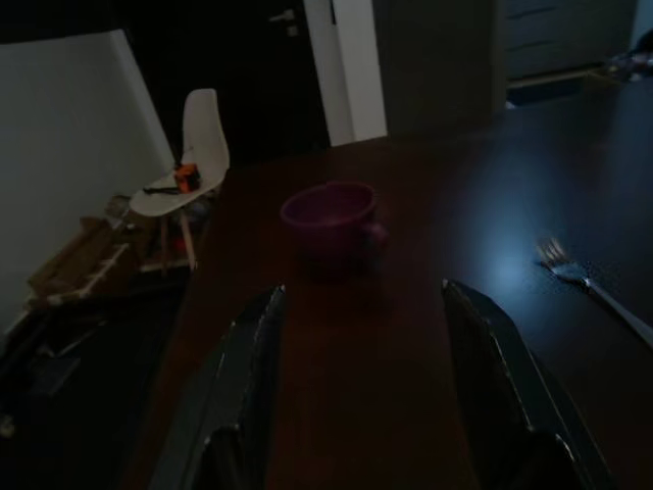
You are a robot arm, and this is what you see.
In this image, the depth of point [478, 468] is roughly 83 mm.
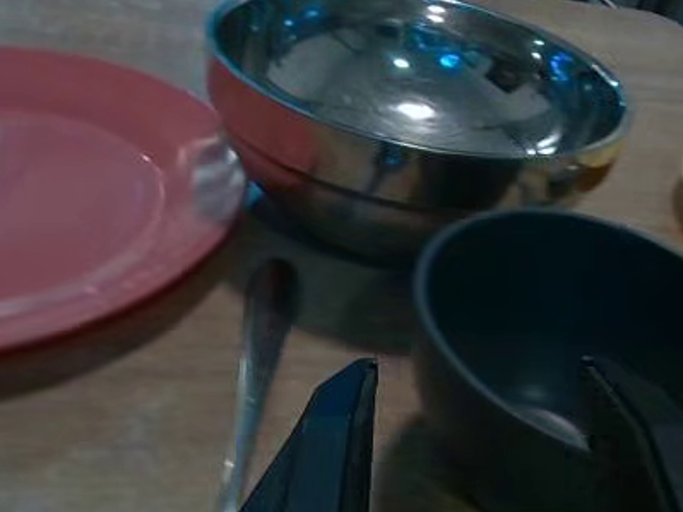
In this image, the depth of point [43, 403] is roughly 206 mm.
